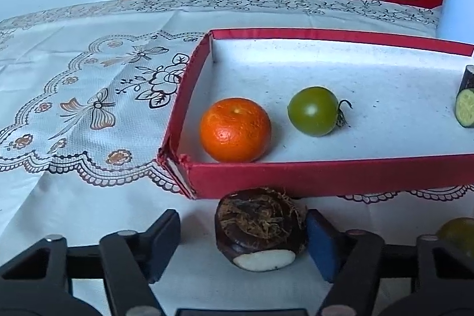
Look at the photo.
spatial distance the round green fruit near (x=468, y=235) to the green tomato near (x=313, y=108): 5 inches
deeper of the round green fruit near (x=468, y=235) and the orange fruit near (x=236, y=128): the orange fruit
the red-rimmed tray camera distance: 9 inches
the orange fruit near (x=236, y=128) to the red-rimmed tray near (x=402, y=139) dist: 5 inches
